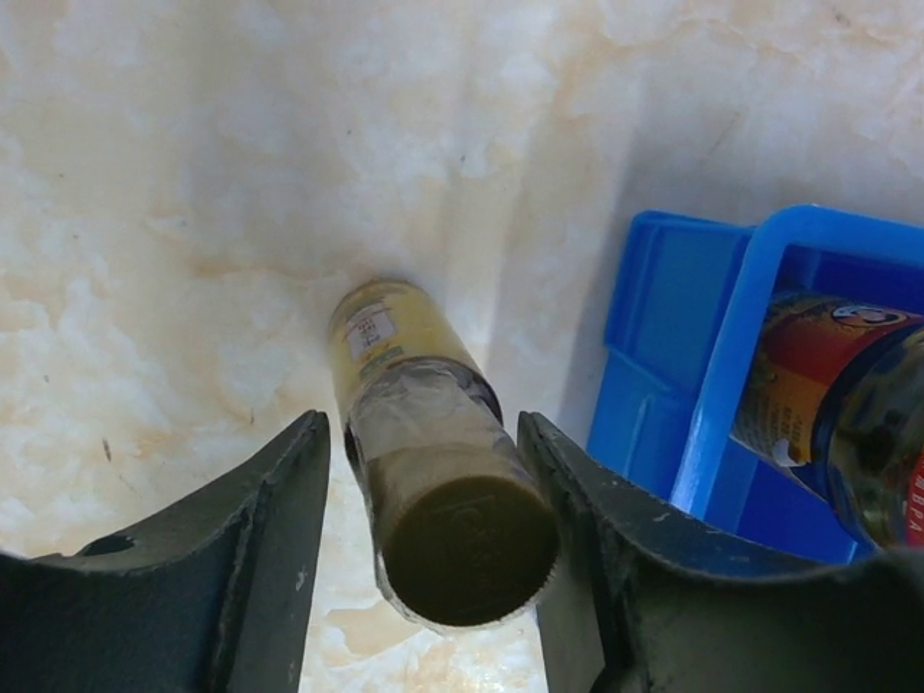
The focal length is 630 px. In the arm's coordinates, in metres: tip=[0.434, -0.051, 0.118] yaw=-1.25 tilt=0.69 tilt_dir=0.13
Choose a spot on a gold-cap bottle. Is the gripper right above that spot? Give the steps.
Gold-cap bottle: pixel (459, 511)
Going straight down, the gripper lands at: (421, 427)
Offset right in the picture ≈ -0.003 m
Offset up in the picture ≈ 0.005 m, after correcting for the viewing angle (in raw pixels, the point is below the landing spot)
Picture right, in the arm's axes = (cos(yaw), sin(yaw)) = (cos(-1.25), sin(-1.25)) = (0.315, -0.949)
Picture up, in the arm's axes = (-sin(yaw), cos(yaw)) = (0.949, 0.315)
Move = offset right × picture right + offset up × picture up = -0.003 × (0.315, -0.949) + 0.005 × (0.949, 0.315) = (0.004, 0.004) m
Target = tip + move = (0.434, -0.051) + (0.004, 0.004) = (0.438, -0.047) m
Length of the move = √(0.004² + 0.004²) = 0.006 m
Lined up (within 0.02 m)? 0.006 < 0.02, so yes
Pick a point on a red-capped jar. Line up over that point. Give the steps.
Red-capped jar: pixel (881, 407)
Going straight down, the gripper lands at: (421, 427)
Offset right in the picture ≈ 0.104 m
Offset up in the picture ≈ 0.006 m
Picture right, in the arm's axes = (cos(yaw), sin(yaw)) = (cos(-1.25), sin(-1.25)) = (0.315, -0.949)
Picture up, in the arm's axes = (-sin(yaw), cos(yaw)) = (0.949, 0.315)
Move = offset right × picture right + offset up × picture up = 0.104 × (0.315, -0.949) + 0.006 × (0.949, 0.315) = (0.038, -0.097) m
Target = tip + move = (0.434, -0.051) + (0.038, -0.097) = (0.472, -0.148) m
Length of the move = √(0.038² + (-0.097)²) = 0.104 m
Lined up before moving (within 0.02 m)? 0.104 ≥ 0.02, so no
